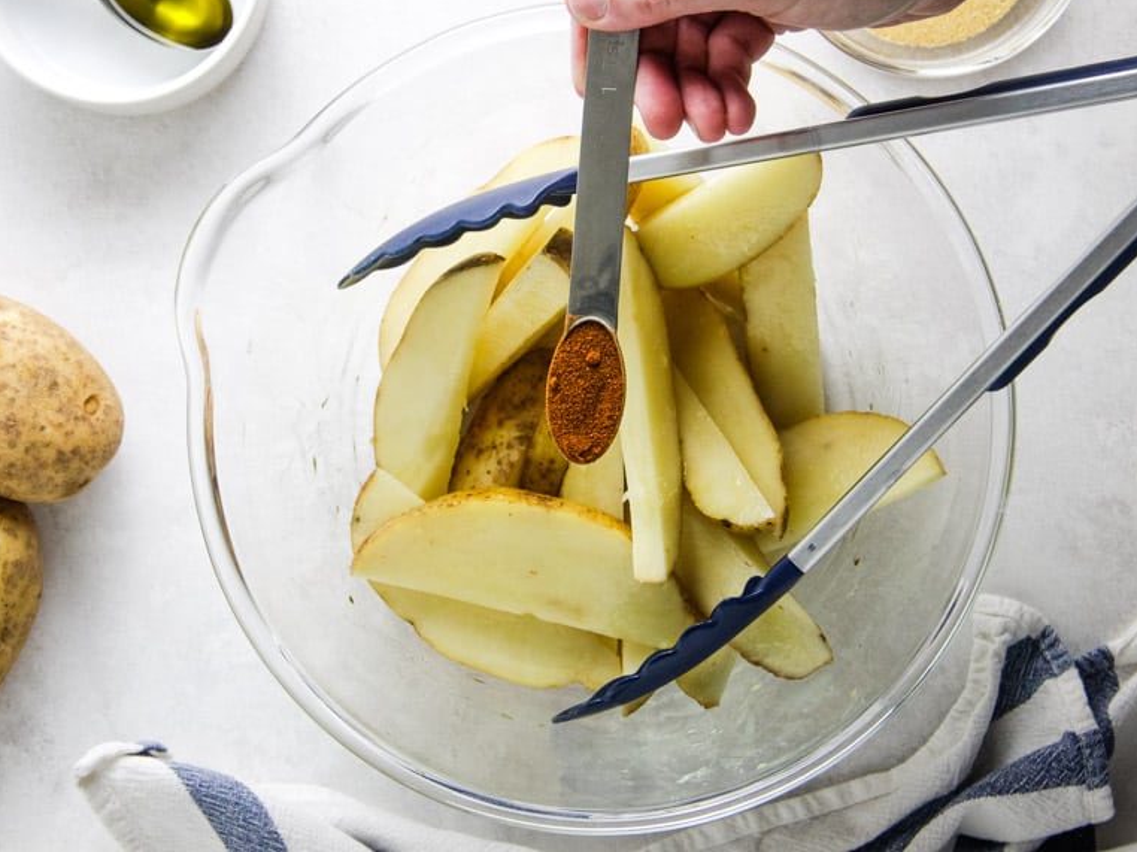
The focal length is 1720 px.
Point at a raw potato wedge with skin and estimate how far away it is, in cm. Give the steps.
Position in the image: (648, 420)
Endpoints: (627, 232), (660, 581)
Apparent span = √((660 − 627)² + (581 − 232)²) = 351 px
Actual span ≈ 10.8 cm
Depth = focal length × actual span / apparent span = 1720 × 10.8 / 351 = 52.9 cm
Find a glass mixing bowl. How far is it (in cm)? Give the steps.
Position in the image: (326, 394)
Endpoints: (176, 293), (964, 609)
Apparent span = √((964 − 176)² + (609 − 293)²) = 849 px
Actual span ≈ 29.3 cm
Depth = focal length × actual span / apparent span = 1720 × 29.3 / 849 = 59.4 cm
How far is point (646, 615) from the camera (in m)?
0.537
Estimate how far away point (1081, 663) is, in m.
0.615
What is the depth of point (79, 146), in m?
0.665
